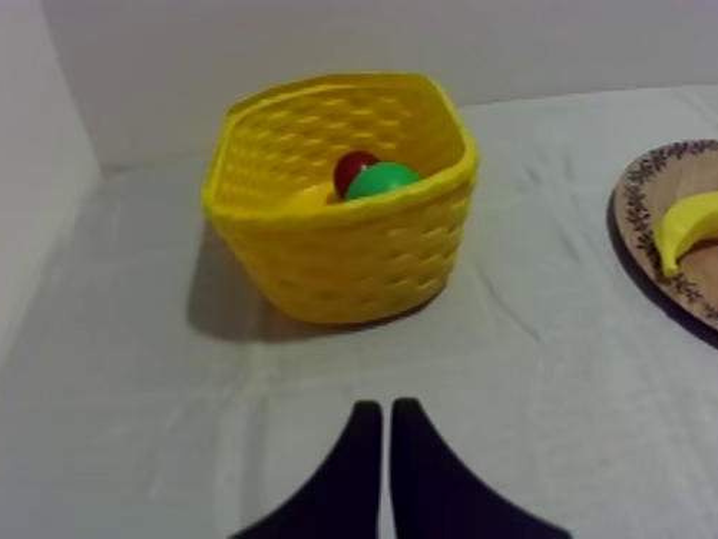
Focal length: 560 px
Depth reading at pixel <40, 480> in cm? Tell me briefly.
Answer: Depth: 32.4 centimetres.
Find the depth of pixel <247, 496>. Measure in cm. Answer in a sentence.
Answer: Its depth is about 30.0 centimetres.
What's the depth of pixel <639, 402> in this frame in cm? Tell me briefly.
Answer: About 29.9 centimetres from the camera.
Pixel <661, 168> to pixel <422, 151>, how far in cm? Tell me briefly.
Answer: ~23.3 centimetres
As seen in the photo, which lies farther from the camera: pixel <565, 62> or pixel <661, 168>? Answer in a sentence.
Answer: It would be pixel <565, 62>.
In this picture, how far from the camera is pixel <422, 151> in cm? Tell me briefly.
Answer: Estimated at 47.0 centimetres.
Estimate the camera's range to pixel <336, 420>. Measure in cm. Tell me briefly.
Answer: Close to 33.5 centimetres.
